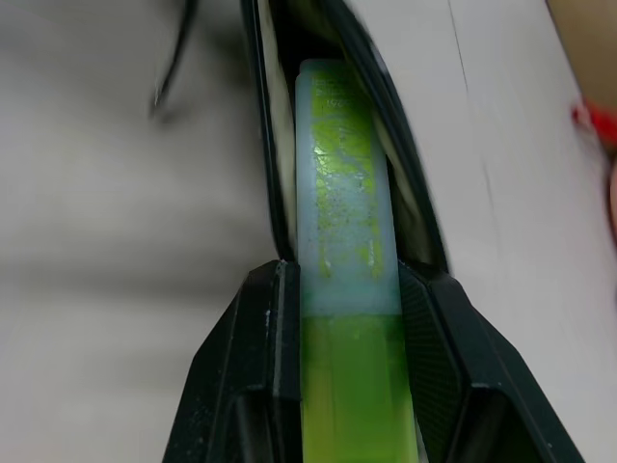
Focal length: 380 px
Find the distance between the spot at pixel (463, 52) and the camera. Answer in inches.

13.1 inches

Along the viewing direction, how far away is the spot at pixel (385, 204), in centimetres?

9.2 centimetres

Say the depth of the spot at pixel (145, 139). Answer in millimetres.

154 millimetres

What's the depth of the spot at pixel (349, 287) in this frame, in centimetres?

8.6 centimetres

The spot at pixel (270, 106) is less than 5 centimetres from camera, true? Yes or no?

no

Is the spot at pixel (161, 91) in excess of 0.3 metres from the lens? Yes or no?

no

